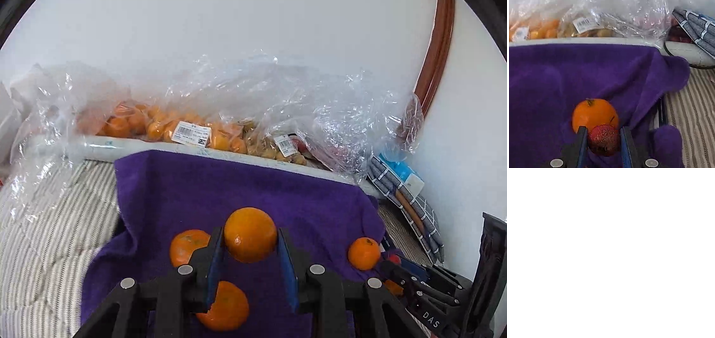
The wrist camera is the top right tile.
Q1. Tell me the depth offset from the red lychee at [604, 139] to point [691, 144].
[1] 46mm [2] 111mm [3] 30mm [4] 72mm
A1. 1

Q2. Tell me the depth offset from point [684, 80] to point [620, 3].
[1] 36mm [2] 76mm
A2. 2

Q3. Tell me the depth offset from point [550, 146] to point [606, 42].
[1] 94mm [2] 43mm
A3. 1

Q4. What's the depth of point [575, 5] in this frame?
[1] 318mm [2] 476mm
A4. 1

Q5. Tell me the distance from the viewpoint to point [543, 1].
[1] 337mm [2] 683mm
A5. 1

